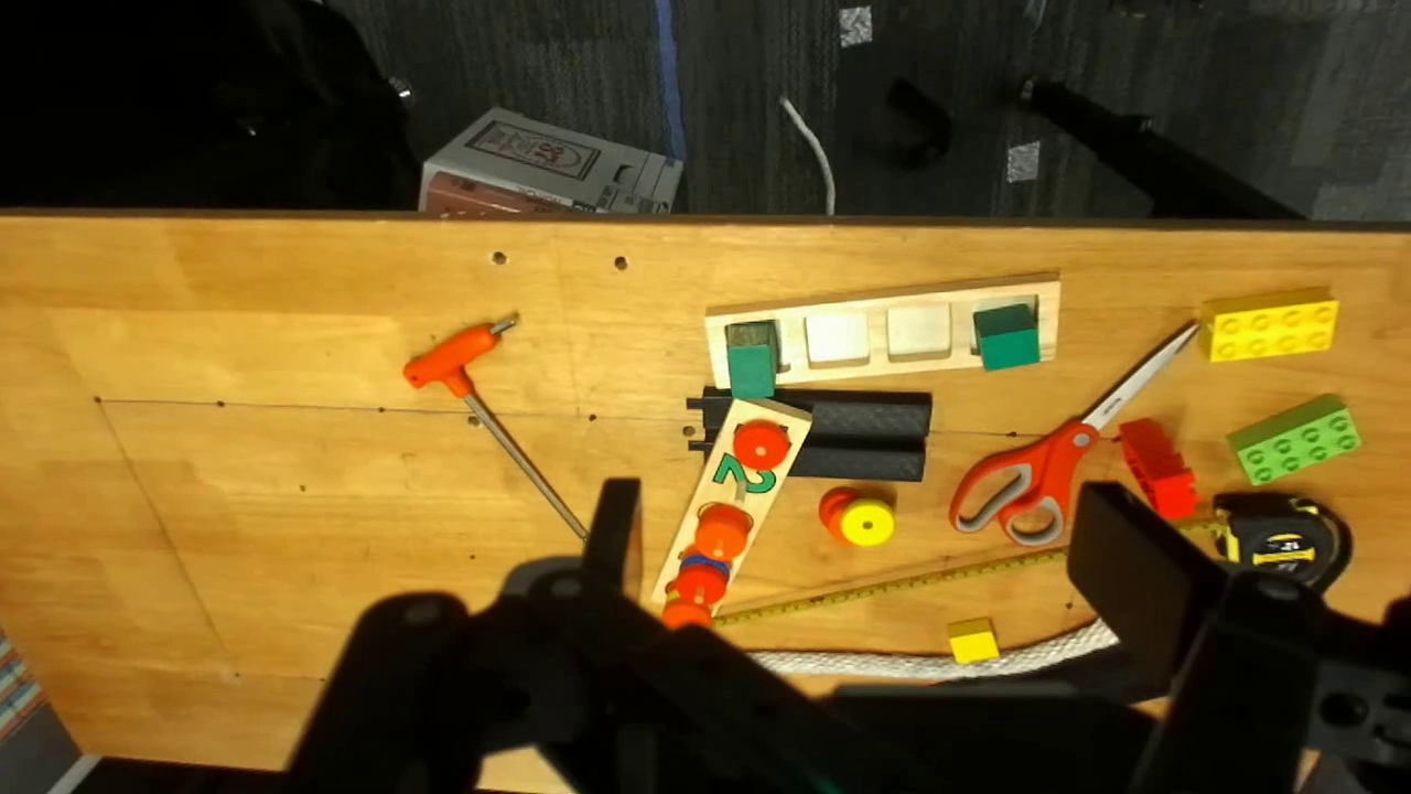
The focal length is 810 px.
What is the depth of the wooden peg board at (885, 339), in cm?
54.3
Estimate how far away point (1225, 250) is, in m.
0.470
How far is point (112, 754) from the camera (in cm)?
88.6
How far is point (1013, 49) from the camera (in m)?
1.240
